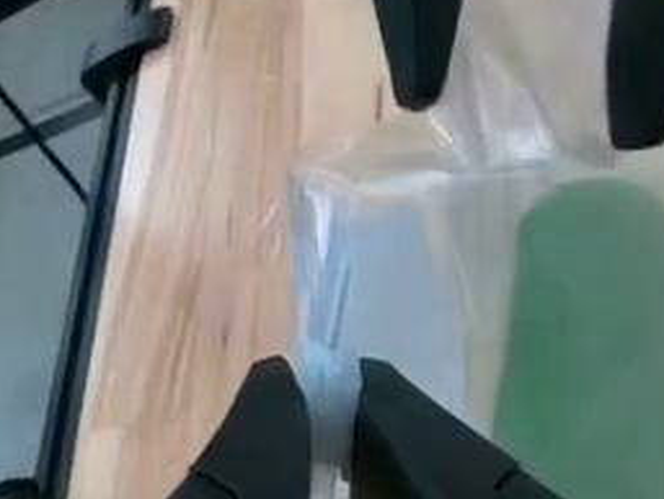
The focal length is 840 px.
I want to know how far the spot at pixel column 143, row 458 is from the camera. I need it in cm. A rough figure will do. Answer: Its depth is about 29cm.
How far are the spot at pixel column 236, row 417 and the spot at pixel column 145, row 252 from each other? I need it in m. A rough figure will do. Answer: Looks like 0.27m.
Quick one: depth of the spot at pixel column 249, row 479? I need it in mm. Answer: That's 70mm.
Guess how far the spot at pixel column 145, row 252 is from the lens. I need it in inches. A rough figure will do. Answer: Estimated at 14in.
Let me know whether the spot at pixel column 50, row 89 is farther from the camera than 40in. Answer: Yes.
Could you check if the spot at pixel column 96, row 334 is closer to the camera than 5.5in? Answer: No.
